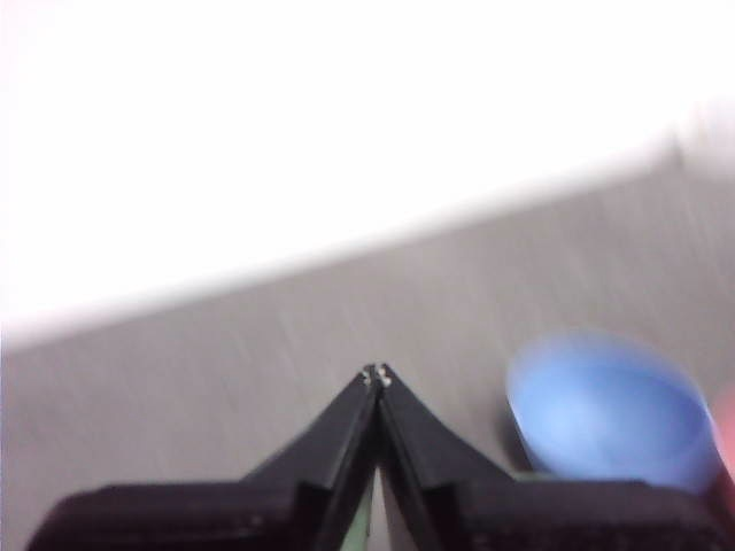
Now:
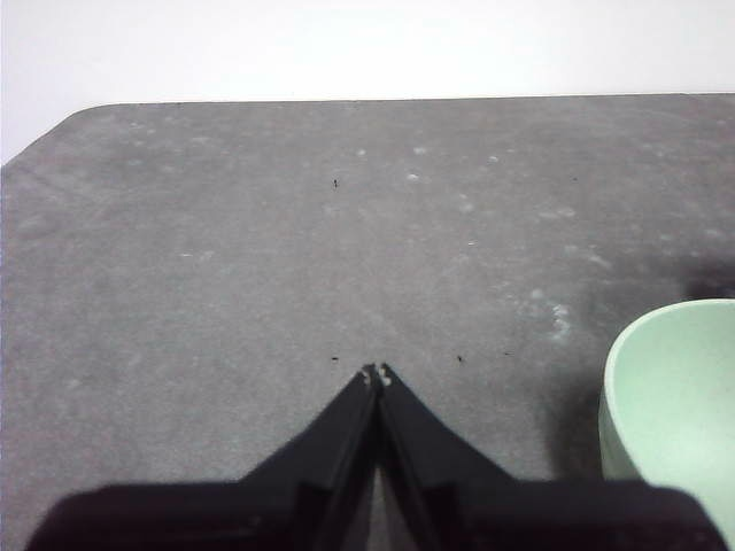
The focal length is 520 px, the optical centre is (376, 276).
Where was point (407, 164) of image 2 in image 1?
[279, 348]
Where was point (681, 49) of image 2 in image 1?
[470, 182]
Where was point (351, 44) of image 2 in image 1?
[209, 238]
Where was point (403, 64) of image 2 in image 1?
[258, 243]
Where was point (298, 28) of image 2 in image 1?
[158, 237]
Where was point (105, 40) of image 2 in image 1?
out of view
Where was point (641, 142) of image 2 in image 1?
[455, 277]
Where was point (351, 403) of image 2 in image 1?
on the gripper
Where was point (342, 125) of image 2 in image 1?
[217, 314]
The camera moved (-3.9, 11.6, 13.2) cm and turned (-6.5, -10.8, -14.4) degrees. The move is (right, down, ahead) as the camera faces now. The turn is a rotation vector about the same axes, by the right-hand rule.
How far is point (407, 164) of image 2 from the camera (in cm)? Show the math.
Match in image 1: (279, 348)
Lens distortion: small
Corrected for the turn = (279, 348) rotated by (6.5, 10.8, 14.4) degrees = (370, 275)
Parallax in y = 275 - 164 = 111 px
Pixels from centre = 275 - 276 = -1 px
Depth = (focal length * move down - pixels from centre * move ahead) / parallax = (520 * 11.6 - (-1) * 13.2) / 111 = (6032 - (-13.2)) / 111 = 6045.2 / 111 = 54.5 cm
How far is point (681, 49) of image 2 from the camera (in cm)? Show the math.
Match in image 1: (470, 182)
Lens distortion: small
Corrected for the turn = (470, 182) rotated by (6.5, 10.8, 14.4) degrees = (610, 154)
Parallax in y = 154 - 49 = 105 px
Pixels from centre = 154 - 276 = -122 px
Depth = (focal length * move down - pixels from centre * move ahead) / parallax = (520 * 11.6 - (-122) * 13.2) / 105 = (6032 - (-1610.4)) / 105 = 7642.4 / 105 = 72.8 cm
